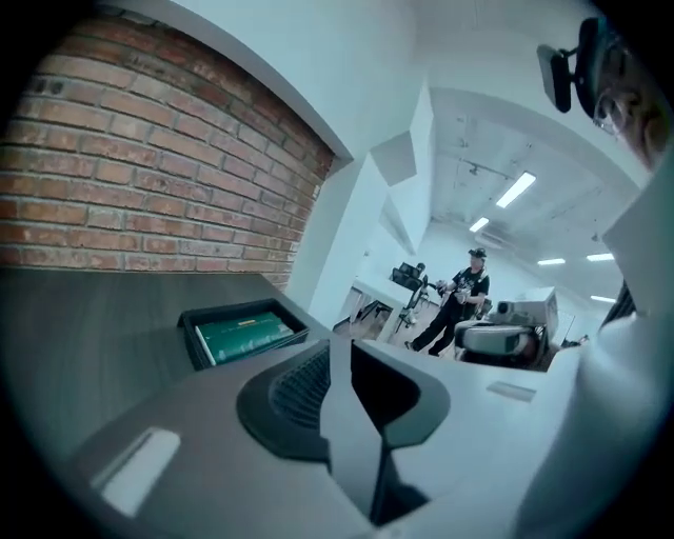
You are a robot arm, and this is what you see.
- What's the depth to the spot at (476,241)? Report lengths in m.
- Roughly 4.12 metres.
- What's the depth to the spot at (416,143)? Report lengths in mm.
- Roughly 663 millimetres.
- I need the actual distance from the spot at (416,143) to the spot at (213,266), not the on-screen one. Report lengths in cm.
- Roughly 110 centimetres.
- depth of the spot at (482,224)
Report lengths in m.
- Roughly 3.21 metres.
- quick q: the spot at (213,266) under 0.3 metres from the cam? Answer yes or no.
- No.
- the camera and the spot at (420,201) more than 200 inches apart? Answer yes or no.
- No.
